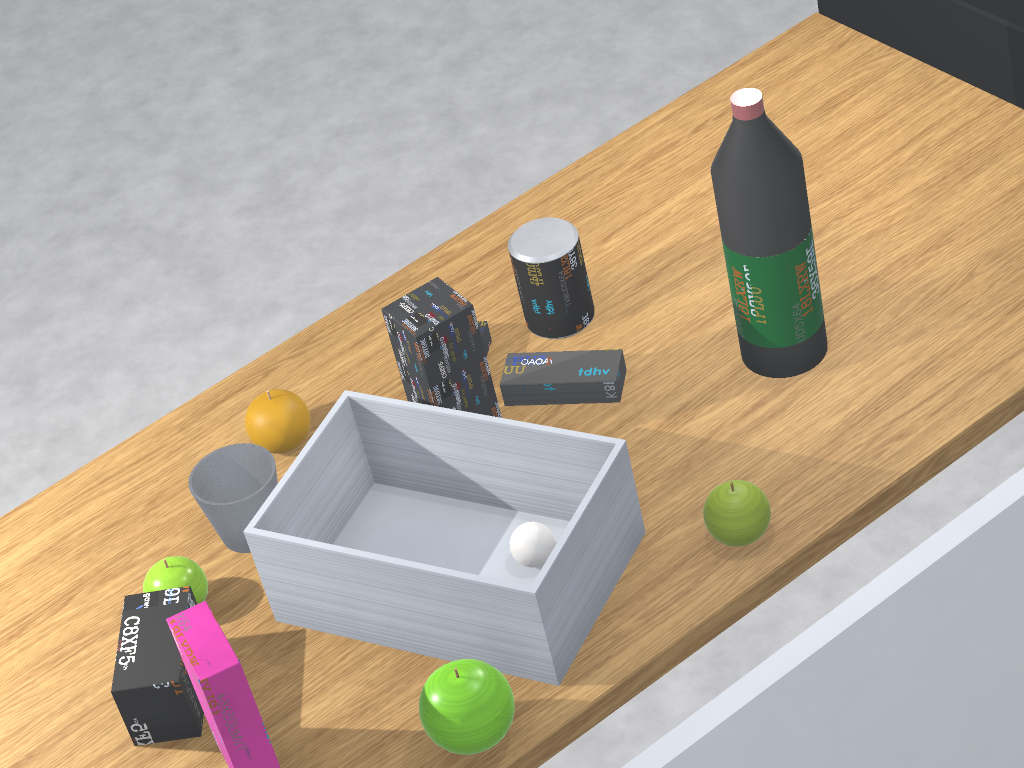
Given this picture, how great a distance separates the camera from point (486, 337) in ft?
8.302

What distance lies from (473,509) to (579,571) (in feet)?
0.718

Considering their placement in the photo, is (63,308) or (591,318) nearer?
(591,318)

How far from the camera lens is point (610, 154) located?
2.766 m

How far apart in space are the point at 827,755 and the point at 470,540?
655 mm

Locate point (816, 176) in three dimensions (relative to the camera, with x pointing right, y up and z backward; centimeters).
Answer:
(33.5, 22.8, -266.1)

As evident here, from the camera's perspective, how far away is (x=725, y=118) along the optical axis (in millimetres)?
2777

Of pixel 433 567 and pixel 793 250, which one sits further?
pixel 793 250

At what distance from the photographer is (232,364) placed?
12.198 ft

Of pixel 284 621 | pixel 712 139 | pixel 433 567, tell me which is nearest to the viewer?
pixel 433 567

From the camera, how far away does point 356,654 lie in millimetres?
2239

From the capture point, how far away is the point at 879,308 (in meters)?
2.472

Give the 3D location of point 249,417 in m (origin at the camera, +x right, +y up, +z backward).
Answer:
(-0.266, -0.034, -2.449)

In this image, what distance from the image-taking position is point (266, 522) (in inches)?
88.07

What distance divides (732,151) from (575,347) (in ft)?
1.100

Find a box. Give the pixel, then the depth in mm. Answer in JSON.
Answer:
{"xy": [440, 350], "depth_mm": 2307}

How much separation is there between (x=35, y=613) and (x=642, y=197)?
81.8 cm

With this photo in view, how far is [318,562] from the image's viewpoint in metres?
2.197

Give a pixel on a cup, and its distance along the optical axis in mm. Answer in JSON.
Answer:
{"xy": [233, 489], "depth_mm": 2399}
